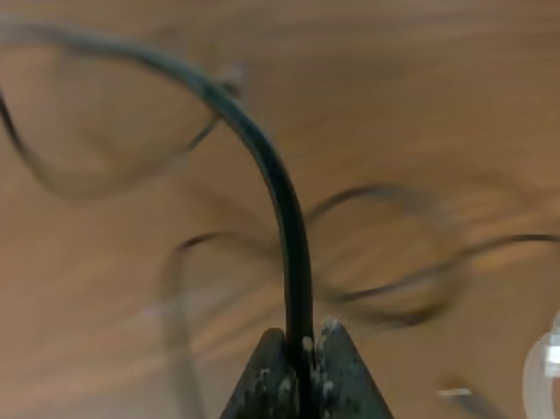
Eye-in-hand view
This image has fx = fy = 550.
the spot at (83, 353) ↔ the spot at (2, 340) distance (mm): 59
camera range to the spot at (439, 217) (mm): 480
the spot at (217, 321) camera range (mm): 431
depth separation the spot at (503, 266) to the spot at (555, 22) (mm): 78
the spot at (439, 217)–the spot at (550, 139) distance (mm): 146
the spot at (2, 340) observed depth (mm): 406
